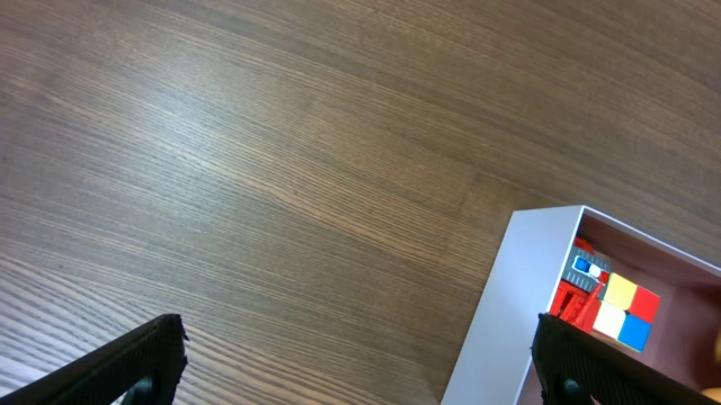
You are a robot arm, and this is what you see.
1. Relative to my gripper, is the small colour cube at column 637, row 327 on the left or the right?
Right.
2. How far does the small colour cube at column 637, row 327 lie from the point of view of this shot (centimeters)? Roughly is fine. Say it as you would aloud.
Thirty centimetres.
